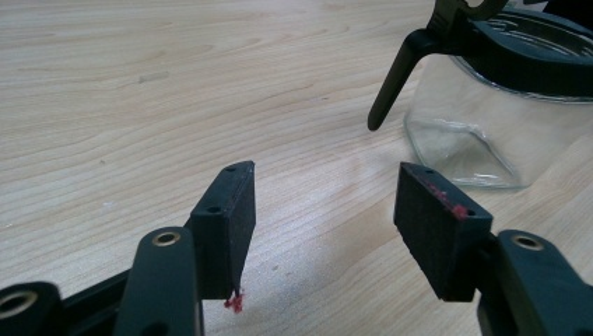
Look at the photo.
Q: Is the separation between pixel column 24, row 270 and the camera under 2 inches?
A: No
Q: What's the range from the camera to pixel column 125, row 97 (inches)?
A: 8.2 inches
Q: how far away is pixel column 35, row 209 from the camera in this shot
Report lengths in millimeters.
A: 139 millimeters
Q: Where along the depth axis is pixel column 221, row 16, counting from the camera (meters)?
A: 0.331 meters
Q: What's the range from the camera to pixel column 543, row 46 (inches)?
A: 6.6 inches
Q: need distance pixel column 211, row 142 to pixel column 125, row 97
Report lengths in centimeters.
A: 7.7 centimeters
